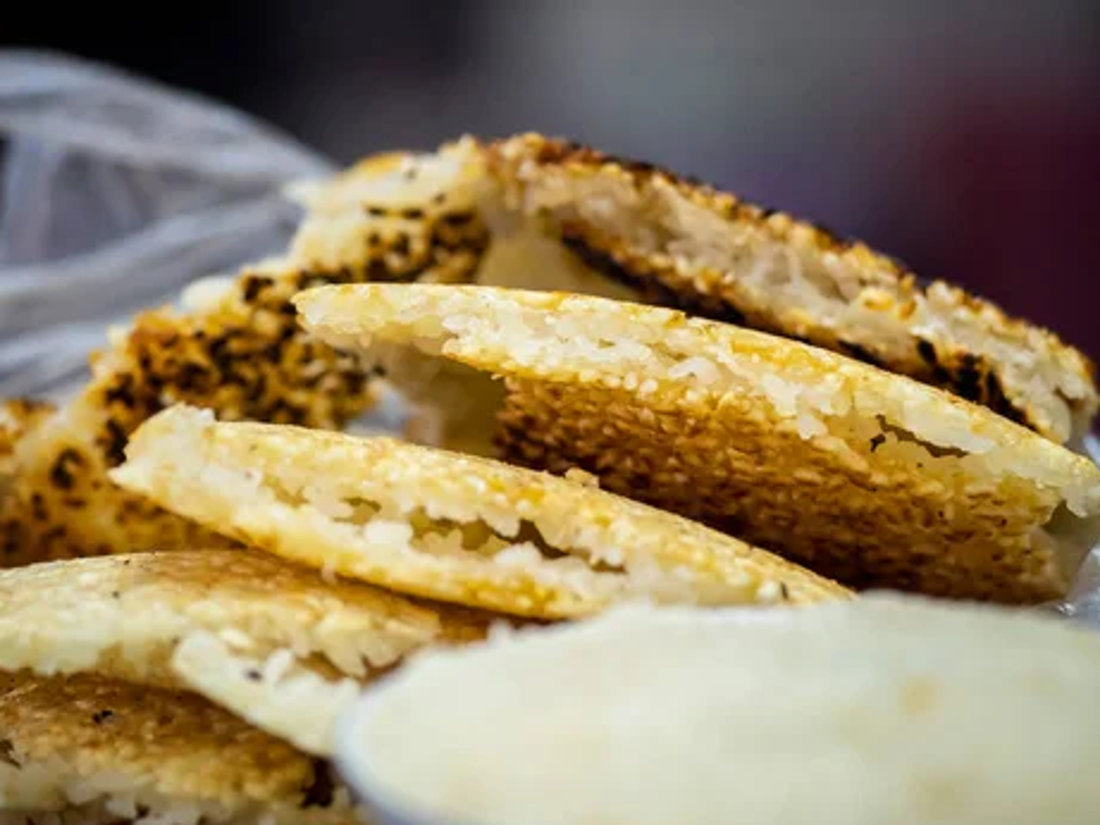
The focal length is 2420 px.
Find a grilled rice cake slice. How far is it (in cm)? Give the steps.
Pixel: (762, 435)
Edges: (297, 299), (1091, 542)
Apparent size = √((1091 − 297)² + (542 − 299)²) = 830 px
Real size ≈ 10.5 cm
Depth = focal length × real size / apparent size = 2420 × 10.5 / 830 = 30.6 cm
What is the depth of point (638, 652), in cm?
23.7
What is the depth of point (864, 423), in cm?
30.3
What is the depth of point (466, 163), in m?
0.382
